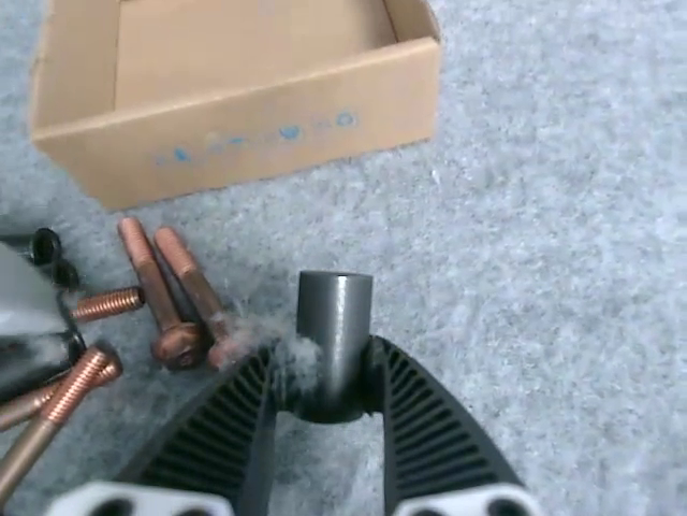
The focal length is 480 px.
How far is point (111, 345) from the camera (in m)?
0.192
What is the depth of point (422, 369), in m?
0.111
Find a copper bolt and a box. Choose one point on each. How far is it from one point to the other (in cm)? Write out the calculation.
Copper bolt: at (177, 348), depth ≈ 17.6 cm
Box: at (308, 86), depth ≈ 17.7 cm
Gap in the image plane ≈ 10.7 cm
Depth gap = 17.7 − 17.6 = 0.1 cm
Distance = √(gap in the image plane² + depth gap²) = √(10.7² + 0.1²) = 10.7 cm
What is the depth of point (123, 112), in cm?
17.6
